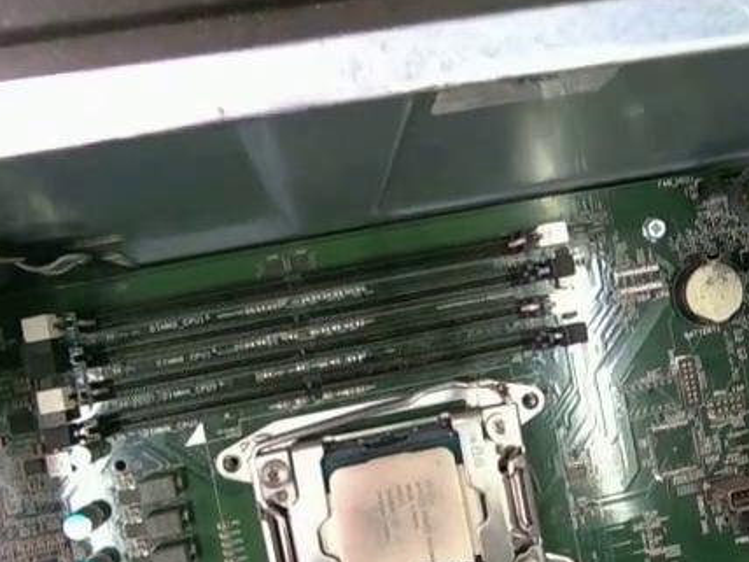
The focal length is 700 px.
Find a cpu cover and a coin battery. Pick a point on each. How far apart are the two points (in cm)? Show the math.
Cpu cover: at (522, 499), depth: about 21.5 cm
Coin battery: at (707, 289), depth: about 22.4 cm
Gap in the image plane: about 9.0 cm
Depth gap = 22.4 - 21.5 = 0.9 cm
Straight-line distance = sqrt(gap in the image plane^2 + depth gap^2) = sqrt(9.0^2 + 0.9^2) = 9.0 cm
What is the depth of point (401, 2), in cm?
6.7
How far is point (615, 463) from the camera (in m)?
0.225
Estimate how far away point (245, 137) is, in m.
0.113
